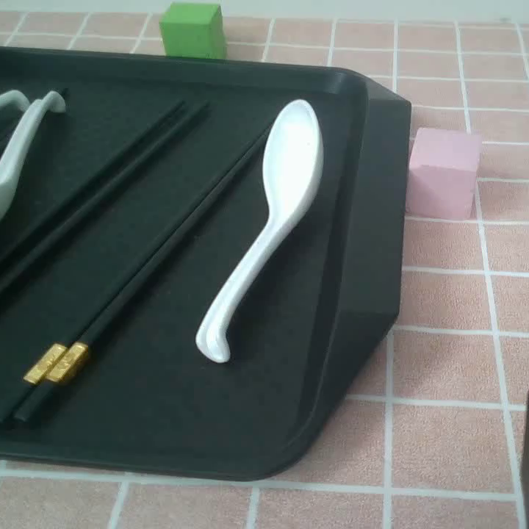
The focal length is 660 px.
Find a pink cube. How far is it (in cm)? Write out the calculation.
Location: (442, 172)
Edges: (438, 218), (448, 129)
Size in pixels = √((448 - 438)² + (218 - 129)²) = 90 px
True size ≈ 5.0 cm
Depth = focal length · true size / size in pixels = 660 · 5.0 / 90 = 36.7 cm
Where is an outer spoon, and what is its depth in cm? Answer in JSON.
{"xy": [277, 213], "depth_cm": 34.4}
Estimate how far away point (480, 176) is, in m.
0.398
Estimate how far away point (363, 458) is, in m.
0.263
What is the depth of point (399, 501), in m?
0.250
